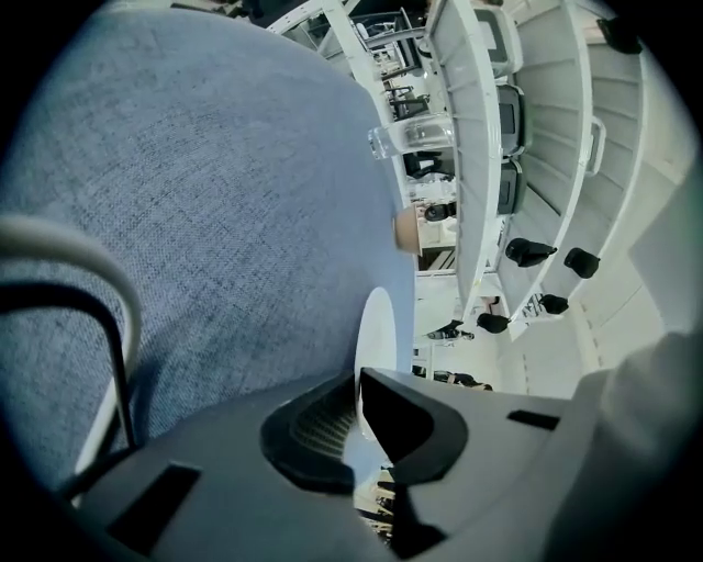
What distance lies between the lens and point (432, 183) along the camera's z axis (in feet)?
2.029

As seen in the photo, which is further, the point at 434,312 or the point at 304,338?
the point at 434,312

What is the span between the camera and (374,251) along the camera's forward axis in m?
0.198

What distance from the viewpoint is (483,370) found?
11.420ft

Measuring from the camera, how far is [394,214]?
13.72 inches

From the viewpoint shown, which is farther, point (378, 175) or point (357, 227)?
point (378, 175)

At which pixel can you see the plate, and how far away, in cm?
(380,325), 18.6 cm

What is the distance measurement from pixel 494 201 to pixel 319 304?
78.7 centimetres

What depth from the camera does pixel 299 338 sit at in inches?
3.15

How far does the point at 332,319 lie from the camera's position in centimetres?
10.8

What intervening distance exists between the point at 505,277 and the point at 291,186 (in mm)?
1796

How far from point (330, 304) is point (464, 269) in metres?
1.374

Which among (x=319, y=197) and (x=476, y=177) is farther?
(x=476, y=177)

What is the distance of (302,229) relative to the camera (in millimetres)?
85

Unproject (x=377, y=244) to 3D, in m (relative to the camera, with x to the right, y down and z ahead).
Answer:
(0.030, -0.053, 0.214)

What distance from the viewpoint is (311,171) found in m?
0.091

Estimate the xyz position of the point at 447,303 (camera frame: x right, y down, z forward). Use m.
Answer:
(0.621, 0.129, 1.015)

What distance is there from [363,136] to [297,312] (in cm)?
25.7
